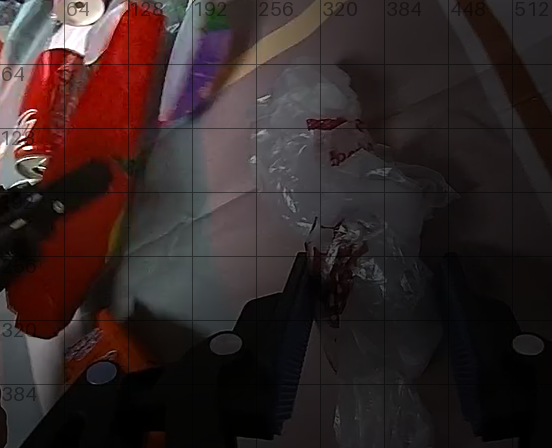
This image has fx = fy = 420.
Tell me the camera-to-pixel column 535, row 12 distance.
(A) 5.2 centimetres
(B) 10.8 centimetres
B
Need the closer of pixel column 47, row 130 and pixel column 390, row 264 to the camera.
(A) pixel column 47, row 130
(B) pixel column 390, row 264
B
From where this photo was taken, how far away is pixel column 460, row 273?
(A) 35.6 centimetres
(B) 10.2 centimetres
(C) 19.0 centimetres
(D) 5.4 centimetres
B
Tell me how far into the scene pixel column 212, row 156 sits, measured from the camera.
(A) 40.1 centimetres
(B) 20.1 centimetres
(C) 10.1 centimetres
B
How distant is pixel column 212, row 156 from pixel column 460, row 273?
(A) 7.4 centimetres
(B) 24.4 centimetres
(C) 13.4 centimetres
C
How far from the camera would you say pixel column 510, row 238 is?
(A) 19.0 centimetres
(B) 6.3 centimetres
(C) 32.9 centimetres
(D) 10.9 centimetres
D
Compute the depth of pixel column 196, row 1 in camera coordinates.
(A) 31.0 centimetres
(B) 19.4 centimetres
B
